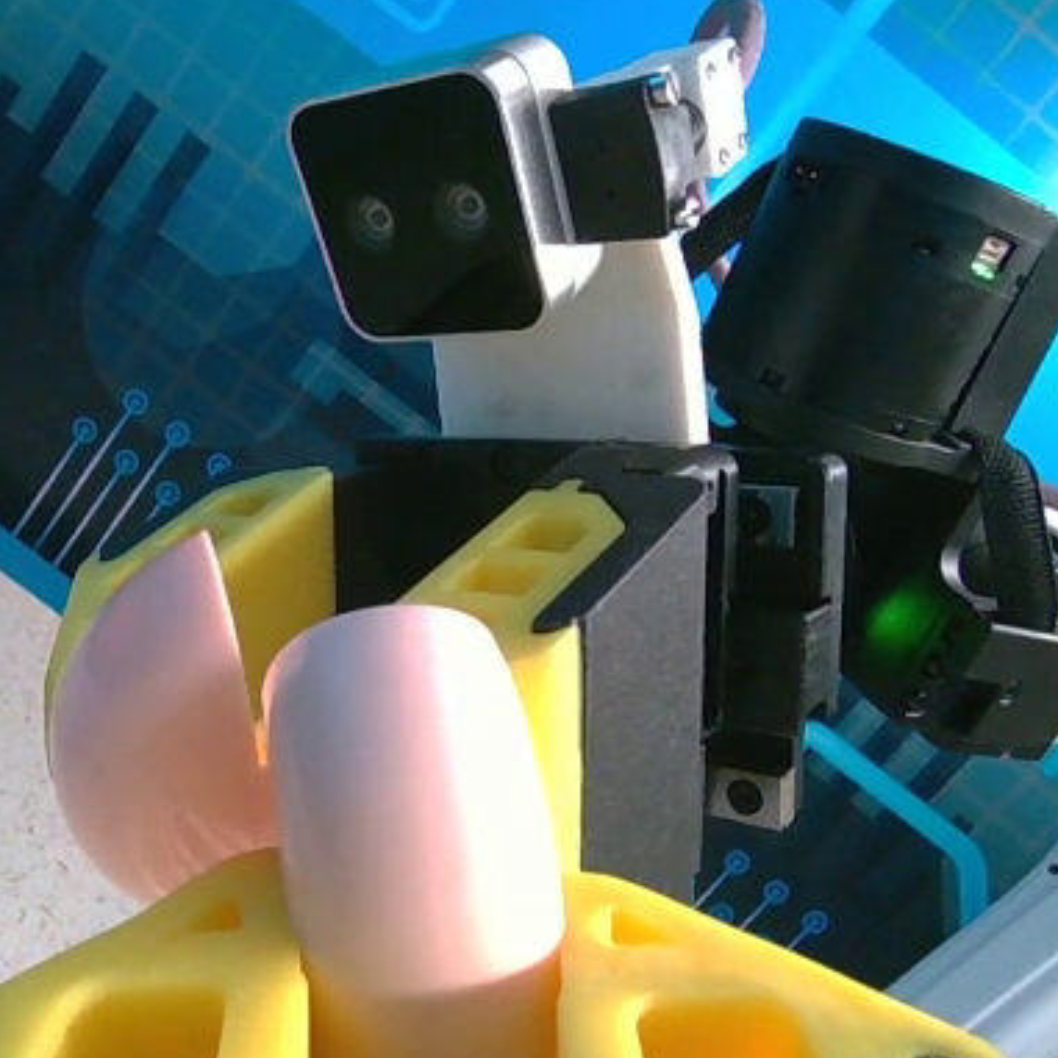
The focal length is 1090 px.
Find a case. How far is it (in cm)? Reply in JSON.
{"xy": [409, 845], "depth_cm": 7.3}
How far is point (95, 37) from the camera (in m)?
0.701
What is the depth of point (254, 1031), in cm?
6.5
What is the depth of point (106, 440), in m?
0.760
